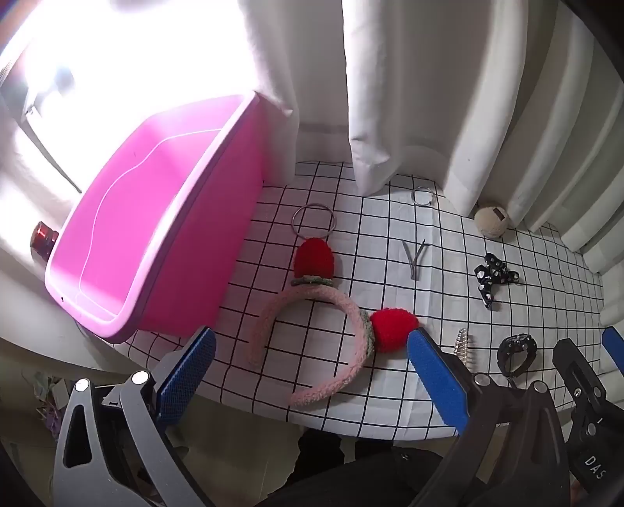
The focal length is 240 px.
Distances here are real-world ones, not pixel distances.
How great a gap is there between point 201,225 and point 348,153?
0.31 meters

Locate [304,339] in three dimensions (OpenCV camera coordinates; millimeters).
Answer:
(-10, 104, 305)

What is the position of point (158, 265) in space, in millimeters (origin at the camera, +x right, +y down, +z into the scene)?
(-122, 4, 163)

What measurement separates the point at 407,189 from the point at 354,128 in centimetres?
16.4

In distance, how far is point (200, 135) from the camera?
0.35m

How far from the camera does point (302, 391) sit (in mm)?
268

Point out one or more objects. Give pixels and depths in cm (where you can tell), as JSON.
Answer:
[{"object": "thin hair tie", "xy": [313, 220]}, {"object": "pink knitted headband", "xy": [312, 351], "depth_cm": 29.6}, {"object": "bin", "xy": [164, 218]}, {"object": "black grid", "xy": [390, 304], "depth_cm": 31.4}, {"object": "small metal ring", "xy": [422, 196]}]

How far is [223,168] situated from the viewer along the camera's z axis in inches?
9.76

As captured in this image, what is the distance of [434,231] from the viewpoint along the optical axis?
0.36m

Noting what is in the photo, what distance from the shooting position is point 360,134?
30.6cm

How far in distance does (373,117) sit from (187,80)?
0.34 m

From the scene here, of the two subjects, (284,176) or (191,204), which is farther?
(284,176)

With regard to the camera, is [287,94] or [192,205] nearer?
[192,205]

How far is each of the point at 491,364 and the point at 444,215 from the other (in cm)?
26.1

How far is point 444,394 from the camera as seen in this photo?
68 millimetres

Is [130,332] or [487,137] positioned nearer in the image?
[130,332]

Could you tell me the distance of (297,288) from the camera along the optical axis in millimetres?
306

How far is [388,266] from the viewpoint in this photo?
339mm
